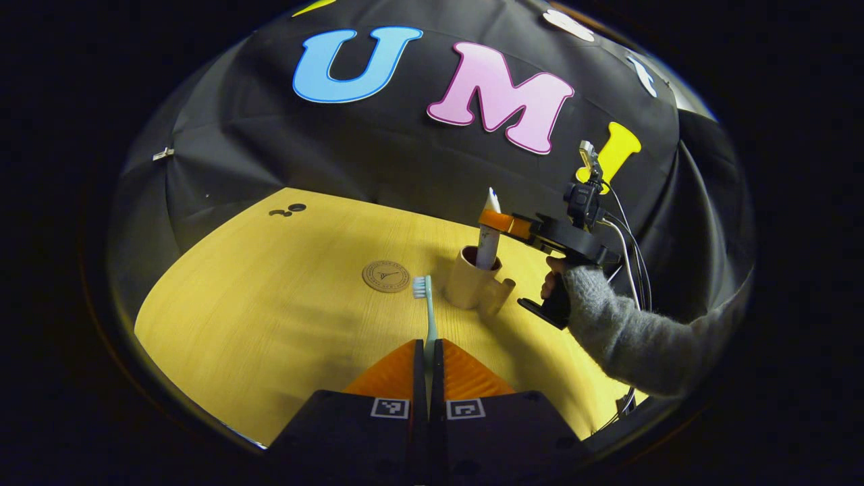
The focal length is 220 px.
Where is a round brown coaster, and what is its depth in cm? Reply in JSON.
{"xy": [386, 275], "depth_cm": 40.0}
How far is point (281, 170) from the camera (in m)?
0.52
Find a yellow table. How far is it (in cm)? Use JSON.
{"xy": [256, 304], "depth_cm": 24.4}
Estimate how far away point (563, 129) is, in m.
0.43
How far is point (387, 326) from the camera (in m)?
0.30
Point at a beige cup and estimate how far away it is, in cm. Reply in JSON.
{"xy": [469, 289], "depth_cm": 34.1}
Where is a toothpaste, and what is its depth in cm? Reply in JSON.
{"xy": [488, 229], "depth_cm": 31.5}
